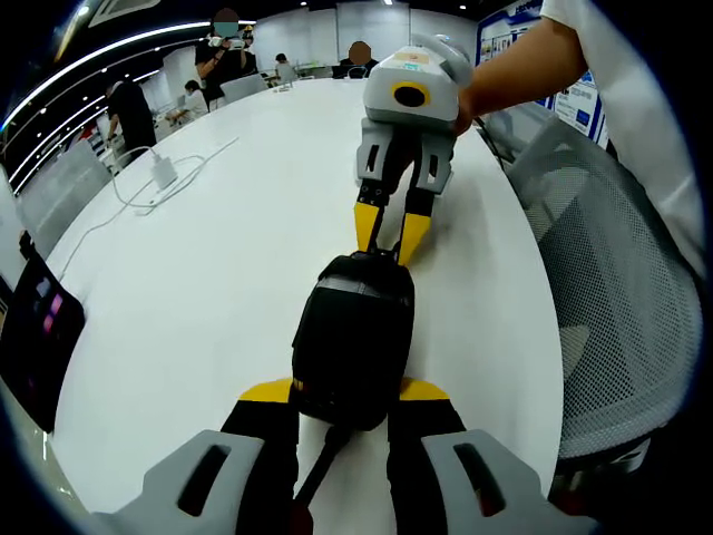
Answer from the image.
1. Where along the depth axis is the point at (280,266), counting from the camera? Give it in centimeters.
I'd say 21.3 centimeters.
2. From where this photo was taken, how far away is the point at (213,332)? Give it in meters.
Approximately 0.170 meters.
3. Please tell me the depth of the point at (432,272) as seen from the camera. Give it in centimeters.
It's roughly 20.7 centimeters from the lens.
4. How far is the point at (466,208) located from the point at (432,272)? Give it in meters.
Close to 0.123 meters.
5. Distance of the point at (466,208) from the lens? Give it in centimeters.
Close to 26.6 centimeters.
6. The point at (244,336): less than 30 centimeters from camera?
yes
